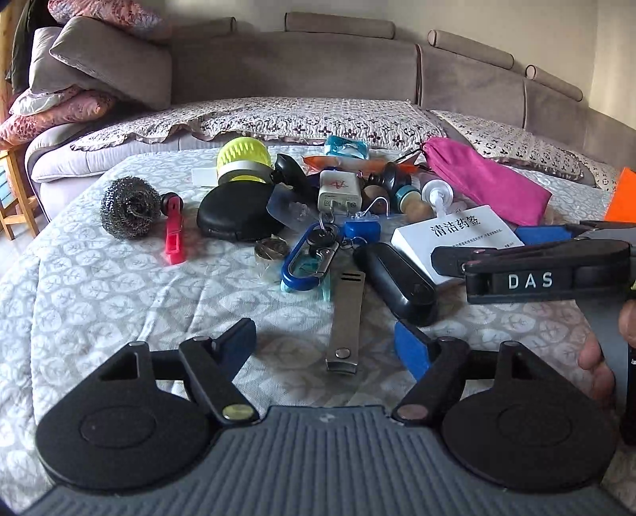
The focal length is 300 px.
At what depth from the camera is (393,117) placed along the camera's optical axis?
2.640ft

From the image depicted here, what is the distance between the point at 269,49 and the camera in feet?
3.642

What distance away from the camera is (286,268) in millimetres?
156

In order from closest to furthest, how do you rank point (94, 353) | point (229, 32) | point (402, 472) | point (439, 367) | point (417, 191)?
point (402, 472)
point (439, 367)
point (94, 353)
point (417, 191)
point (229, 32)

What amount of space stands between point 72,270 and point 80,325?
64 millimetres

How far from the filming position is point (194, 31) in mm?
1010

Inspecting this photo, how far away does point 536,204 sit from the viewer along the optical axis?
0.222m

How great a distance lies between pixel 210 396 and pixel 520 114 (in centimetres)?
188.8

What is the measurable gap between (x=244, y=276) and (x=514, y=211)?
0.234 meters

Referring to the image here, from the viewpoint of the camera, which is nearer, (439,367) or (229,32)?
(439,367)

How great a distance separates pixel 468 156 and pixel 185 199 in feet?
0.934

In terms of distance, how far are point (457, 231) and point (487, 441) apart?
0.169 meters

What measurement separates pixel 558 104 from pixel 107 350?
220.2cm

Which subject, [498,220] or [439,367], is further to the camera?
[498,220]

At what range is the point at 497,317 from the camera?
6.09 inches

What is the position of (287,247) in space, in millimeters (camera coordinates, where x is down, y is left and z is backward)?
(-5, 22, -174)

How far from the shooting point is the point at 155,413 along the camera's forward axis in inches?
2.10

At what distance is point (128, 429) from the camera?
46 mm

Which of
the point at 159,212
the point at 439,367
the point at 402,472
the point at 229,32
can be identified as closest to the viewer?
the point at 402,472

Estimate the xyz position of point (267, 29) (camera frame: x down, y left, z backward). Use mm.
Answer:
(-1094, 281, -1110)

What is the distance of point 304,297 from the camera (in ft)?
0.538

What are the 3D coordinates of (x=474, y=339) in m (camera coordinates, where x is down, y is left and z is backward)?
(0.045, -0.080, -0.143)

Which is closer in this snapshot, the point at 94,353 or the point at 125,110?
the point at 94,353
